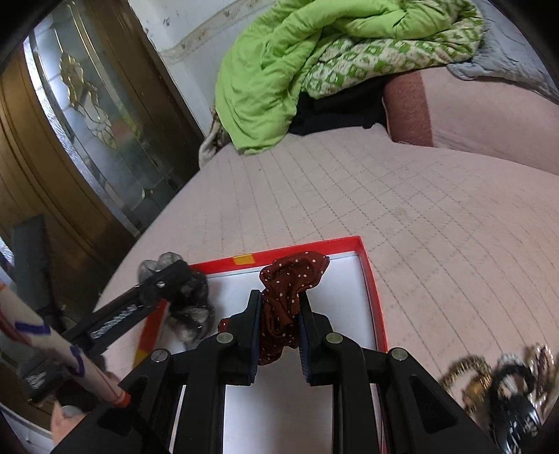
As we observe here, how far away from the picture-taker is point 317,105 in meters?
0.46

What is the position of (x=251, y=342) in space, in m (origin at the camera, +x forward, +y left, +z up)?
(0.073, 0.009, -0.038)

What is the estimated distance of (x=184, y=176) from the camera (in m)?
0.94

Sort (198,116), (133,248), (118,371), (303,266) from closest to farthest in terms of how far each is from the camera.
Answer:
1. (303,266)
2. (118,371)
3. (133,248)
4. (198,116)

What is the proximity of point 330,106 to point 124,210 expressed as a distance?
0.83 m

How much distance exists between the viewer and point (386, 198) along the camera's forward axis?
0.28 meters

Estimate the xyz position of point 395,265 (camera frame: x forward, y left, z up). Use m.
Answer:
(0.207, -0.130, -0.027)

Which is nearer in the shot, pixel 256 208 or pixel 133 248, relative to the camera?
pixel 256 208

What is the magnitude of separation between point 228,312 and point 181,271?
0.08 metres

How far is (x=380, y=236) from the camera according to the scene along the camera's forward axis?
24.0 centimetres

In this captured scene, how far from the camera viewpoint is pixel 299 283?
12.3cm

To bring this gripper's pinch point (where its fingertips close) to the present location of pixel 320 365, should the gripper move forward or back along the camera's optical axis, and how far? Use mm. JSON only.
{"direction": "back", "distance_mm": 66}

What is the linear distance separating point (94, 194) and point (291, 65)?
796 millimetres

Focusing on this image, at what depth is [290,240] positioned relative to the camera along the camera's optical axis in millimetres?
287

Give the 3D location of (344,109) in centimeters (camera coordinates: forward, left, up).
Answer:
(44.1, -17.0, 32.8)

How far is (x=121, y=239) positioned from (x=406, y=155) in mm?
974

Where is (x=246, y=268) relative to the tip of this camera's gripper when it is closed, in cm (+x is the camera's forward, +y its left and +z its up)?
(13.1, 3.7, 0.3)

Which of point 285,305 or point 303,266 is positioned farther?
point 303,266

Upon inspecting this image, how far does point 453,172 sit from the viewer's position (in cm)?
26.3

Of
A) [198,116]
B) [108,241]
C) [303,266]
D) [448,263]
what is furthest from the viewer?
[198,116]

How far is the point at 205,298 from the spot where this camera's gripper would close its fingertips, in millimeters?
99

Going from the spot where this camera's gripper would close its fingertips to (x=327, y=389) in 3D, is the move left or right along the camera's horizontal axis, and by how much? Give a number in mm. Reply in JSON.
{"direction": "right", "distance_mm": 41}

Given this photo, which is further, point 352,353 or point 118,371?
point 118,371

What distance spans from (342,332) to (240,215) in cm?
26.4

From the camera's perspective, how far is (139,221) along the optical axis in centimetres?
78.0

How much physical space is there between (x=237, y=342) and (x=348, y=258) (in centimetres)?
18.0

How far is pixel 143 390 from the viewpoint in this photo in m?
0.05
